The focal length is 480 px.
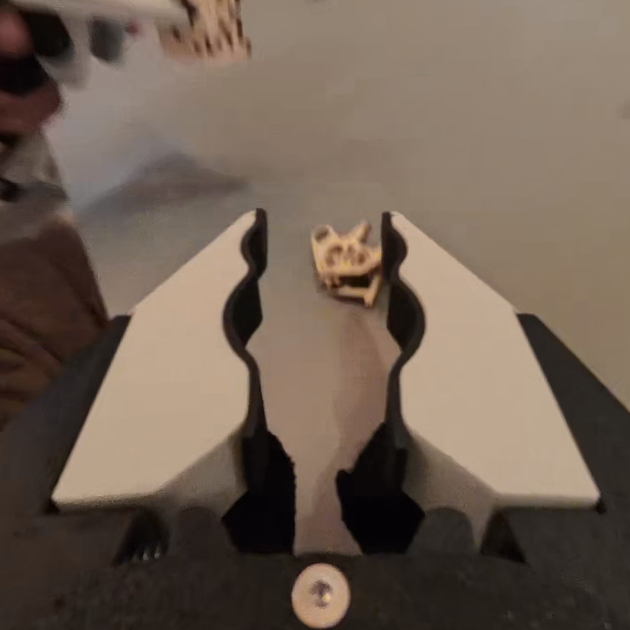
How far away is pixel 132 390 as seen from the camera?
0.265ft

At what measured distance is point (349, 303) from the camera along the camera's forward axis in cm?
21.5

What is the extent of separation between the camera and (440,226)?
0.214 meters

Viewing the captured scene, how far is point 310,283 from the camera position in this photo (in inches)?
8.86

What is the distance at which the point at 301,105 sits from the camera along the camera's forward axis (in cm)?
27.7

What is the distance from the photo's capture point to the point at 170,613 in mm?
53

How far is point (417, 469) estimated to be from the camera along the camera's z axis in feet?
0.239

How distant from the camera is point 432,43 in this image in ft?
0.861

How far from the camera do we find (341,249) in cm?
21.4
